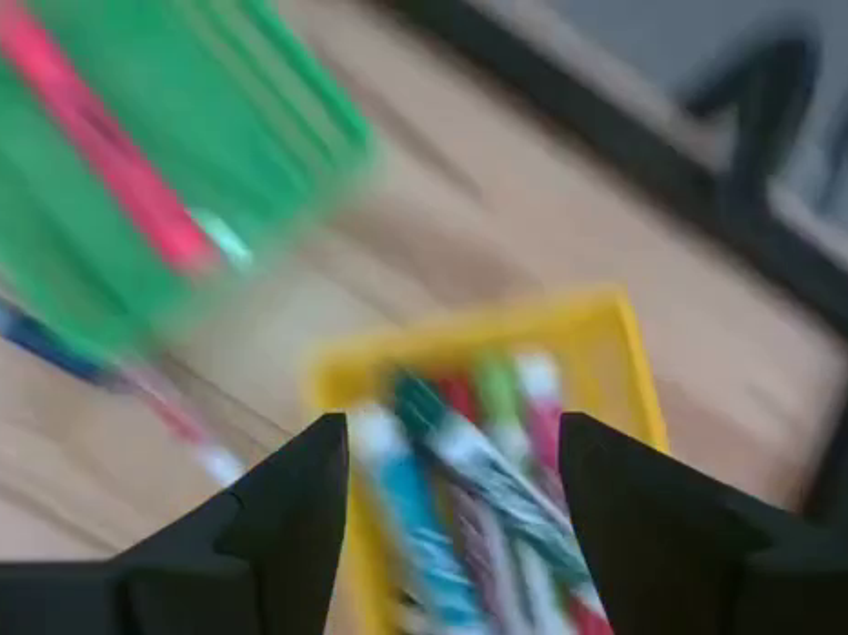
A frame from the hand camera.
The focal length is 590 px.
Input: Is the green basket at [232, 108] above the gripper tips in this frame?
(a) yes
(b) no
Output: (a)
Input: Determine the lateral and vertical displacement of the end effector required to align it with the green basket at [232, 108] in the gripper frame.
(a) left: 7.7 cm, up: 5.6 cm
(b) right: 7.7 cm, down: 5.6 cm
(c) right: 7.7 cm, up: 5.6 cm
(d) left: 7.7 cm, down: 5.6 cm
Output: (a)
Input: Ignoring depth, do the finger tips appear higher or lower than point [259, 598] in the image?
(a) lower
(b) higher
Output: (b)
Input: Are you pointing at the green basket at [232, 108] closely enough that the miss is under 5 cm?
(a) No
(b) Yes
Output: (a)
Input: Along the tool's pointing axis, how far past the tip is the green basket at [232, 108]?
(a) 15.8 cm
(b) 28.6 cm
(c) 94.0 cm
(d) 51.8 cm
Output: (a)
